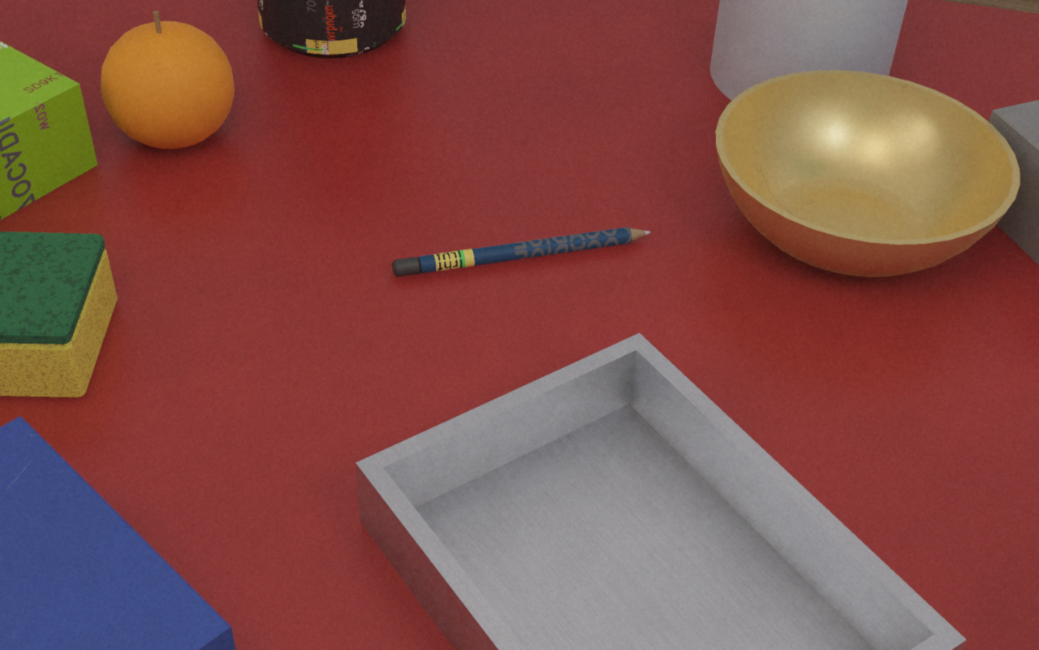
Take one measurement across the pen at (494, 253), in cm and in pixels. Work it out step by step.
Physical size ~ 11.5 cm
Edge pixels: (393, 268), (649, 232)
Size in the image = sqrt((649 - 393)**2 + (268 - 232)**2) = 259 px
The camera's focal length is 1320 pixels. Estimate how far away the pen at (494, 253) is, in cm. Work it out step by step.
Depth = focal length * physical size / size in the image = 1320 * 11.5 / 259 = 58.6 cm
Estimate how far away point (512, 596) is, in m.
0.442
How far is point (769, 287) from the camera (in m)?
0.569
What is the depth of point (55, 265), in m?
0.511
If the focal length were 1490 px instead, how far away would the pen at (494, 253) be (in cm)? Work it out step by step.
Depth = focal length * physical size / size in the image = 1490 * 11.5 / 259 = 66.2 cm
